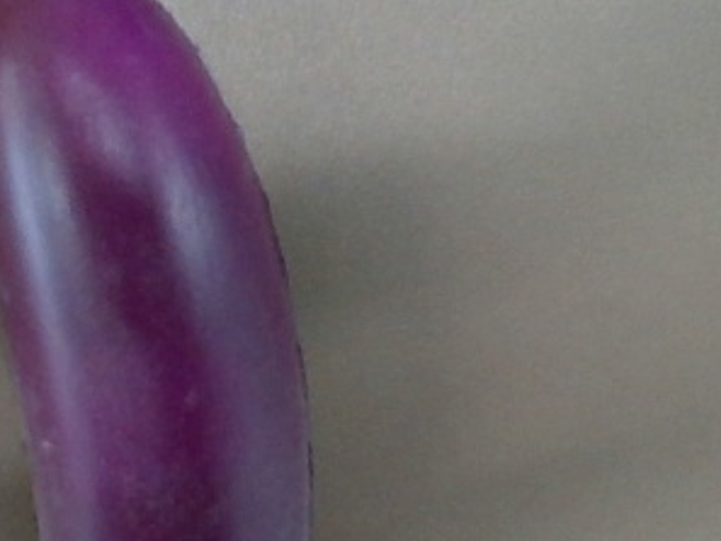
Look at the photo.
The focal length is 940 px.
Input: Give the depth of the eggplant at (154, 406) relative to the camera.
Output: 11.4 centimeters
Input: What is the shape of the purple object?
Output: Elongated and slightly curved
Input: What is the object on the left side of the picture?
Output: An eggplant
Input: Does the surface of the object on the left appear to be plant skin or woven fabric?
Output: It appears to be smooth, glossy plant skin.
Input: distance from camera to the point at (661, 120)?
Output: 18.6 centimeters
Input: Give me the range from the camera to the point at (243, 336).
Output: 11.9 centimeters
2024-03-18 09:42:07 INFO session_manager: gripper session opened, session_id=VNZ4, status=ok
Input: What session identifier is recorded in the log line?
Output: VNZ4
Input: From where the camera is, is the point at (88, 352) the more distant one compared to the point at (426, 282)? (Y/N)
Output: N
